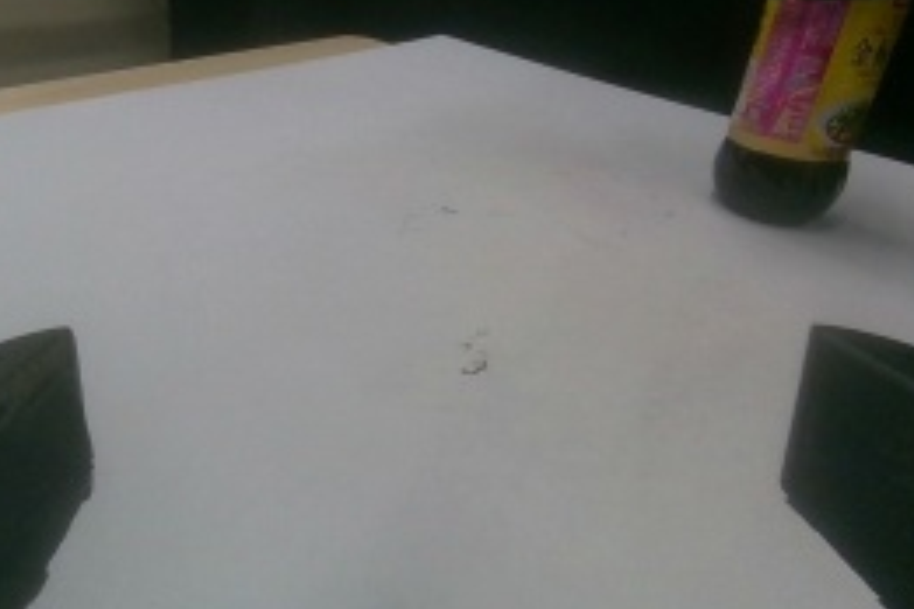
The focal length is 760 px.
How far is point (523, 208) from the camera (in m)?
0.39
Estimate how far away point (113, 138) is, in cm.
40.6
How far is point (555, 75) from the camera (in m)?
0.63
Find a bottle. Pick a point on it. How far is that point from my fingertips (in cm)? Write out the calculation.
Where the fingertips would meet: pixel (425, 358), depth ~ 11.4 cm
Bottle: pixel (828, 36), depth ~ 35.9 cm
Forward = object depth - fingertip depth = 35.9 - 11.4 = 24.5 cm
Right of the fingertips ~ 21.3 cm
Down from the fingertips ~ -13.7 cm
Total distance = sqrt(forward**2 + right**2 + down**2) = sqrt(24.5**2 + 21.3**2 + (-13.7)**2) = 35.2 cm
